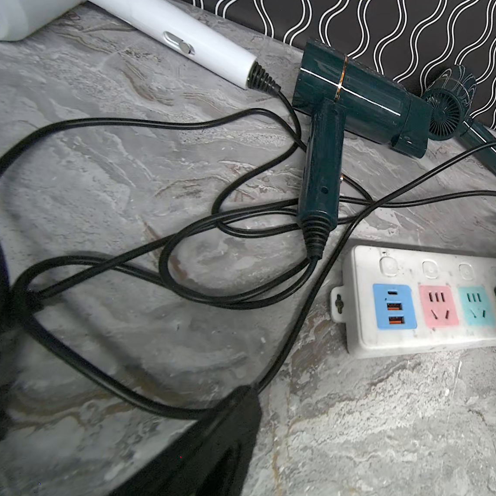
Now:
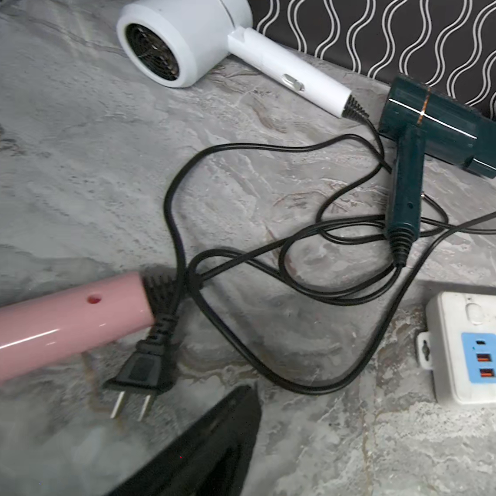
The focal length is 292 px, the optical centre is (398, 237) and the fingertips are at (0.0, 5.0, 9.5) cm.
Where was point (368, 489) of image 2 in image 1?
out of view
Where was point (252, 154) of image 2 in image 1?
[124, 132]
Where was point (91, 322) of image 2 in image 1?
out of view
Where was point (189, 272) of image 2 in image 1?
[15, 289]
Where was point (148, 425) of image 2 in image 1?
out of view
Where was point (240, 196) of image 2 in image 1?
[105, 186]
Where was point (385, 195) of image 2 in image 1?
[300, 178]
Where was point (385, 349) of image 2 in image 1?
[300, 351]
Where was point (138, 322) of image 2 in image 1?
out of view
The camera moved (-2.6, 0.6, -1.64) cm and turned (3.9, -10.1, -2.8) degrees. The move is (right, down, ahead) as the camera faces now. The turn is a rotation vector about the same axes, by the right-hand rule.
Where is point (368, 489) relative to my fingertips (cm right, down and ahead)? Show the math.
Match in image 1: out of view, so can't triangulate
Estimated depth ≈ 18.0 cm
Right of the camera ≈ -1.8 cm
Down from the camera ≈ 14.6 cm
Offset = (right, down, depth) − fingertips = (-1.8, 14.6, 18.0) − (0.0, 5.0, 9.5) = (-1.8, 9.6, 8.5) cm
Between the fingers? no
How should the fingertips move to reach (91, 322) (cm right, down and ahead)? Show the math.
Match in image 1: out of view, so can't triangulate
Estimated depth ≈ 15.1 cm
Right of the camera ≈ -15.9 cm
Down from the camera ≈ 4.2 cm
Offset = (right, down, depth) − fingertips = (-15.9, 4.2, 15.1) − (0.0, 5.0, 9.5) = (-15.9, -0.8, 5.6) cm
Between the fingers? no
